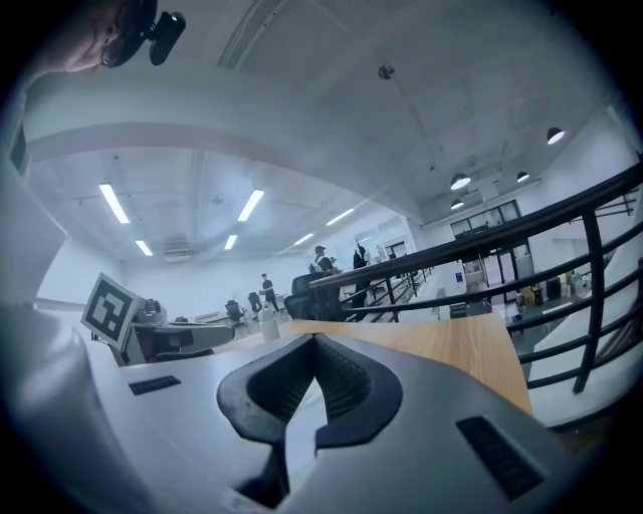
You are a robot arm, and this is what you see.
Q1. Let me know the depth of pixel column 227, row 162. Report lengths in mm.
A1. Looks like 2267 millimeters.

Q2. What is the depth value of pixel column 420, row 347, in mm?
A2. I'd estimate 347 millimeters.

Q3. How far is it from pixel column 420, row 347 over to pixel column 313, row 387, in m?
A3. Best guess: 0.312 meters.

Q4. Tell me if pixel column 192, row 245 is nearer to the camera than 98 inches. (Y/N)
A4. N

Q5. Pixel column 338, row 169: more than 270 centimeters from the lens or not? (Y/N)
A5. N

